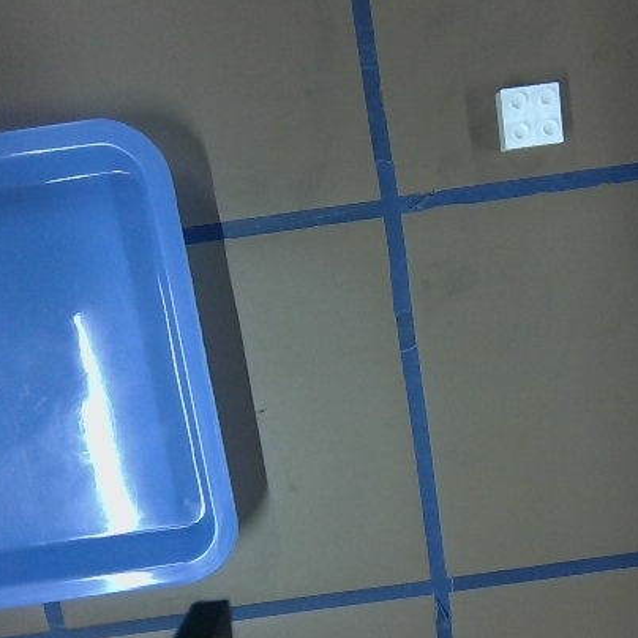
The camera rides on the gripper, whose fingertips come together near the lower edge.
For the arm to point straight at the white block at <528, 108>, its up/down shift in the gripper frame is 16 centimetres up.
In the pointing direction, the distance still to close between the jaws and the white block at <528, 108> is 25 centimetres.
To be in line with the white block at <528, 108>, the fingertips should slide 6 centimetres right.
